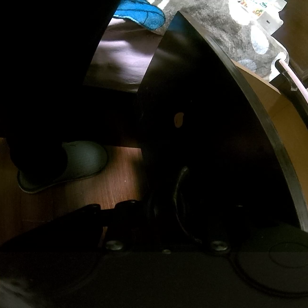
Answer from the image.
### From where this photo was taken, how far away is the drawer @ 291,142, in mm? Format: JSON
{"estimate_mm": 254}

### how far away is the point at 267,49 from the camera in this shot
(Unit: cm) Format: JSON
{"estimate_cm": 31.3}

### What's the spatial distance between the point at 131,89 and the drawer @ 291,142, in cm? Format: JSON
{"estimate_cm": 31.4}

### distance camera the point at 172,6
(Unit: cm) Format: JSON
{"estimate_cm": 19.8}

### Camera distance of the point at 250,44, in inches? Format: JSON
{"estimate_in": 11.6}

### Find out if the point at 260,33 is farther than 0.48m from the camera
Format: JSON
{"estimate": false}

